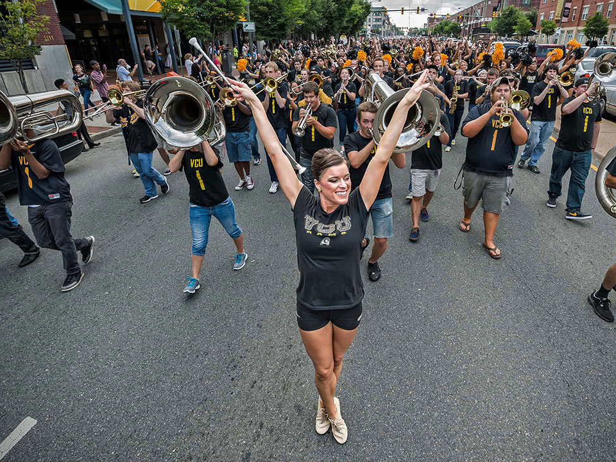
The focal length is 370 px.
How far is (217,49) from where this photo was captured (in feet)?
74.9

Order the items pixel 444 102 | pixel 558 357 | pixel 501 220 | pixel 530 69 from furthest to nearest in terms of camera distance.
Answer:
1. pixel 530 69
2. pixel 444 102
3. pixel 501 220
4. pixel 558 357

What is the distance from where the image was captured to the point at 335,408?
2737mm

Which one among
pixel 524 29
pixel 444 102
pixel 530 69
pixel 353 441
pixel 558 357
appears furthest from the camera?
pixel 524 29

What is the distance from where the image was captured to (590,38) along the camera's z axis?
36.3m

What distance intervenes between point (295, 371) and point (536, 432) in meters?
1.95

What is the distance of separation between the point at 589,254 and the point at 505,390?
299 cm

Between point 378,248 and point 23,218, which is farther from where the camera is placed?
point 23,218

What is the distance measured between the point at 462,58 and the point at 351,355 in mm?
16587

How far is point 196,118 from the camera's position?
4.10m

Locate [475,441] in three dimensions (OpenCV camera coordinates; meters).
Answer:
(1.22, 1.53, 2.64)

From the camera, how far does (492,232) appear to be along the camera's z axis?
488cm

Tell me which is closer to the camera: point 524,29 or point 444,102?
point 444,102

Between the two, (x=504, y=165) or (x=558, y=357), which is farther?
(x=504, y=165)

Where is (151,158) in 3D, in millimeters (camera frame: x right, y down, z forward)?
(-2771, -1288, 6912)

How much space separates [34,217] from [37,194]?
27 cm

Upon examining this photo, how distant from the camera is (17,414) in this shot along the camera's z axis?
3179 mm

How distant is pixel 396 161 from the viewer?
4.12 m

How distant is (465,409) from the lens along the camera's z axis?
2875mm

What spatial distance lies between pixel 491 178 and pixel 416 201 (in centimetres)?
105

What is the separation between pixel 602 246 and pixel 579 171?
1.27 meters

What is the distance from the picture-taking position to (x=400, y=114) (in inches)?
92.7

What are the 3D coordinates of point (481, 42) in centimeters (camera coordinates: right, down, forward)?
(1673, -1811, 3480)
